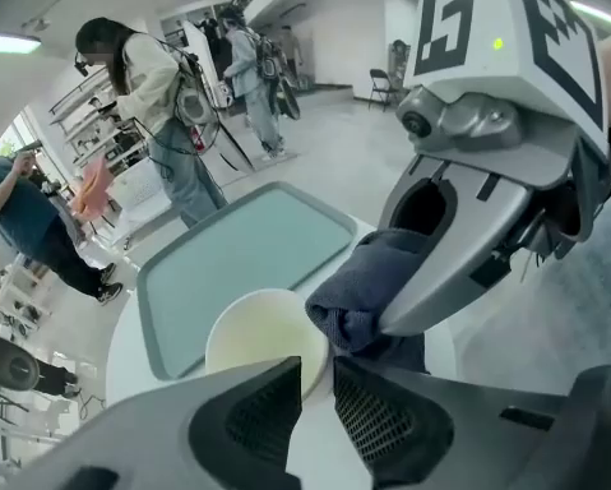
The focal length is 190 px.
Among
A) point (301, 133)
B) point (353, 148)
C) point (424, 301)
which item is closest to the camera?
point (424, 301)

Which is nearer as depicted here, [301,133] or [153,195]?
[153,195]

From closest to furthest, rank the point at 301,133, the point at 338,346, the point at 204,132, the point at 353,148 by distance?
the point at 338,346 < the point at 204,132 < the point at 353,148 < the point at 301,133

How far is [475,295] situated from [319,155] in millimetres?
2380

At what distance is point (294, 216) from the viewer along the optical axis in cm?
32.8

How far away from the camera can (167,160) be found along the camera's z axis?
812 millimetres

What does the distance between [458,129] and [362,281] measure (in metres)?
0.092

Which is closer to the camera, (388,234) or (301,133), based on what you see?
(388,234)

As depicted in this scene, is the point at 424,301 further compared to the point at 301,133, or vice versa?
the point at 301,133

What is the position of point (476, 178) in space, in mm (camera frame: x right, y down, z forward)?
(77, -33, 68)

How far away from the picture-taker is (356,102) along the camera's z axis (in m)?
3.863

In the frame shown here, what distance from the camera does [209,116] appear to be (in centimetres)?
81.2

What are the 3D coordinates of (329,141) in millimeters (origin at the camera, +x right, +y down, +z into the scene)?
(309, -1400, 2433)

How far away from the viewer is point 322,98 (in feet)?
12.414

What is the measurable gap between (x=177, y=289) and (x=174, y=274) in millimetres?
37

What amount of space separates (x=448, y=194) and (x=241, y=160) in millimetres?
1282

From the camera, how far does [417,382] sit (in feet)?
0.185

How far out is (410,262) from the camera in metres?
0.096

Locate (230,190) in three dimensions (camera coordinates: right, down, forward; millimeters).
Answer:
(-785, -574, 1944)

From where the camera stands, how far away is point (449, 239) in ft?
0.241

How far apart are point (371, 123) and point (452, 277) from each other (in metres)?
3.534

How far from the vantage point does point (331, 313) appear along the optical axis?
104 millimetres

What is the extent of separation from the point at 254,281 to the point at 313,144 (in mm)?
2562
